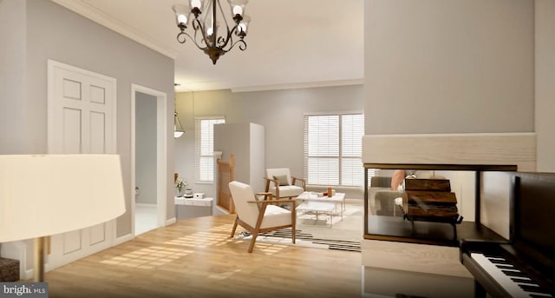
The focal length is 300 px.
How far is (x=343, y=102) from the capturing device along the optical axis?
716cm

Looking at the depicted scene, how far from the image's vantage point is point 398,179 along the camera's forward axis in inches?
87.0

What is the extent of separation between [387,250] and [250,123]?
5095mm

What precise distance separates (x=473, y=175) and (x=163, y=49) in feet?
14.8

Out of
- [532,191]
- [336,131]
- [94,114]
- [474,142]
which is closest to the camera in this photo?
[532,191]

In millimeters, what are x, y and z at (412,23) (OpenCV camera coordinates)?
(985, -912, 2164)

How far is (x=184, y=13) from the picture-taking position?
2.57 metres

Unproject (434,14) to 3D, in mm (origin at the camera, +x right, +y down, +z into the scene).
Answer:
(1126, -962, 2121)

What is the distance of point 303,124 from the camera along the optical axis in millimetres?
7457

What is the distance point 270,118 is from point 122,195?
6704 millimetres

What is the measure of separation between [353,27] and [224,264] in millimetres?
3394

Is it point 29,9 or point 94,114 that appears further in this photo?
point 94,114

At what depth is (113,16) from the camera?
3.69m

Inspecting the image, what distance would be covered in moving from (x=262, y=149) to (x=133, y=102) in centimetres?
385

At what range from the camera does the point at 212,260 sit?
133 inches

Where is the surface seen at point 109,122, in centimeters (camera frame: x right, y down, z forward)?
(-214, -34, 378)

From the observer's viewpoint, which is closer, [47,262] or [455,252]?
[455,252]

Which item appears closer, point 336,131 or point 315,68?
point 315,68

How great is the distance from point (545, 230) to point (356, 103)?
5.86 meters

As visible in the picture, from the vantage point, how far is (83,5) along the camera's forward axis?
3357 millimetres

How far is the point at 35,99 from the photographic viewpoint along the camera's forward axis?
9.59ft

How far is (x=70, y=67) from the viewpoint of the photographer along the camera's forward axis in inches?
128

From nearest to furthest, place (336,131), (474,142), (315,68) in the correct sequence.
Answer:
(474,142), (315,68), (336,131)
